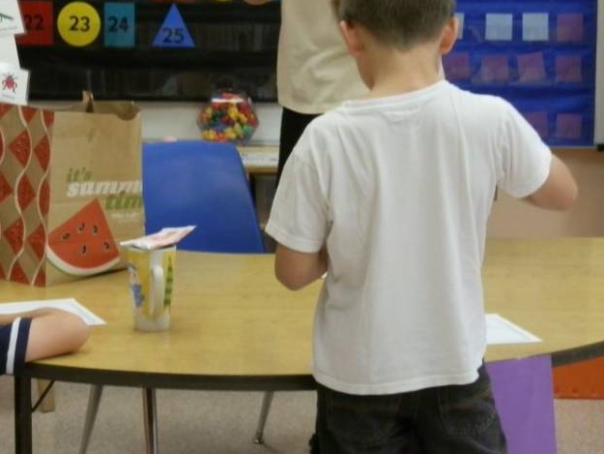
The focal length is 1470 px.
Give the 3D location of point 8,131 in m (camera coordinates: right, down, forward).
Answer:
(-0.51, -0.17, 2.55)

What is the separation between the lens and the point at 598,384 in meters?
4.03

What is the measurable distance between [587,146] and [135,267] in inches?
95.6

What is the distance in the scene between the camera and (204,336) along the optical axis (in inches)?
88.7

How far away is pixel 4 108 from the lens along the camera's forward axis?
256 cm

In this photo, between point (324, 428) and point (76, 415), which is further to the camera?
point (76, 415)

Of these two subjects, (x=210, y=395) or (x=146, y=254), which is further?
(x=210, y=395)

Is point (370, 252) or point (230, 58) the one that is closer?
point (370, 252)

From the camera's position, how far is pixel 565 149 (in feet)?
14.5

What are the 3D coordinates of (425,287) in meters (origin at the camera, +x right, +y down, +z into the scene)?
(0.17, 0.08, 2.03)

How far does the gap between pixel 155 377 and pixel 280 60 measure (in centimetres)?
105

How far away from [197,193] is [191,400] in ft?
3.27

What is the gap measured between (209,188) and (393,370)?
121 centimetres

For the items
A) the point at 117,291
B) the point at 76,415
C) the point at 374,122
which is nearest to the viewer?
the point at 374,122

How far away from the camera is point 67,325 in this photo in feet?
7.00

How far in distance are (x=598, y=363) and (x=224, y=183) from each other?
4.49 feet

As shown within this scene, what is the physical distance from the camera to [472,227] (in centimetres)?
205

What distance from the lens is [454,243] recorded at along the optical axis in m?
2.03

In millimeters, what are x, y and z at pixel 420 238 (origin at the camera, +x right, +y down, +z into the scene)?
(163, 16, 2017)

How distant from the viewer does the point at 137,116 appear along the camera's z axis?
2529mm

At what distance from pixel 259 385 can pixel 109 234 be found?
61 cm

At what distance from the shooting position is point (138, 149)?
255 cm

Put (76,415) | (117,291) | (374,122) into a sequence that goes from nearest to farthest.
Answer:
(374,122) → (117,291) → (76,415)
